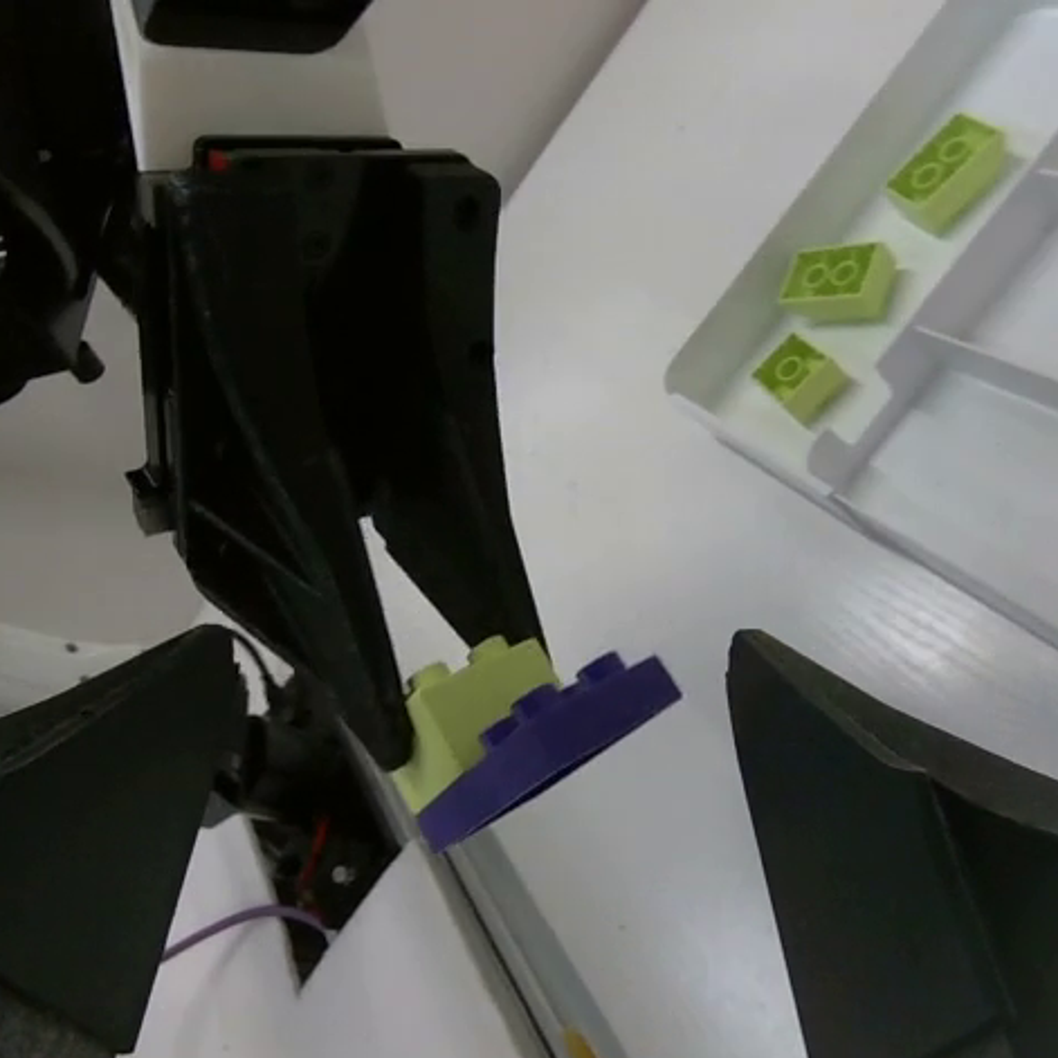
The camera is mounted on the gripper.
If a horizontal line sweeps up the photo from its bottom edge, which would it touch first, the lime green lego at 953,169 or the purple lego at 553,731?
The purple lego.

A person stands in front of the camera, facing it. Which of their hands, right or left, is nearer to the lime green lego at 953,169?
Left.

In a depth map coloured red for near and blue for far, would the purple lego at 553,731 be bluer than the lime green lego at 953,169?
No.

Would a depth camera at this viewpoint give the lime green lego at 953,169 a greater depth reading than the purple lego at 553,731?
Yes.

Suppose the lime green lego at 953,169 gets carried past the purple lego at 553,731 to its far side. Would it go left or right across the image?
Left.

